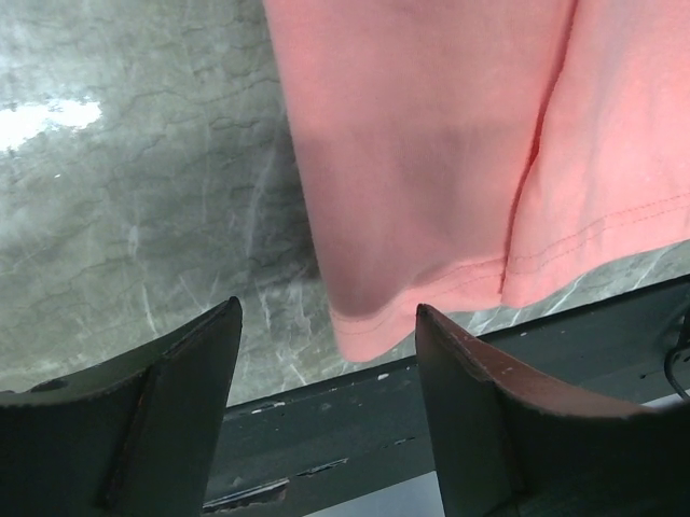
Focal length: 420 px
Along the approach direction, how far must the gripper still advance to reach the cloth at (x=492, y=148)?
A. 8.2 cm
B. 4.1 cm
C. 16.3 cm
B
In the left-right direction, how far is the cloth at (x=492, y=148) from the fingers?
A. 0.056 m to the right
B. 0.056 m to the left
A
